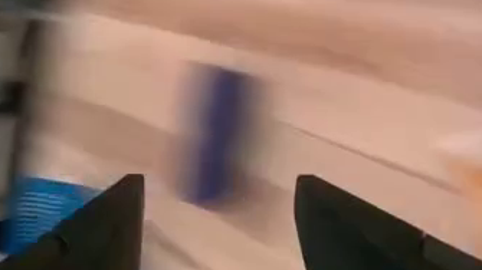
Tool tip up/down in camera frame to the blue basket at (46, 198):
Down
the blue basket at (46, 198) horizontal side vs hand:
Left
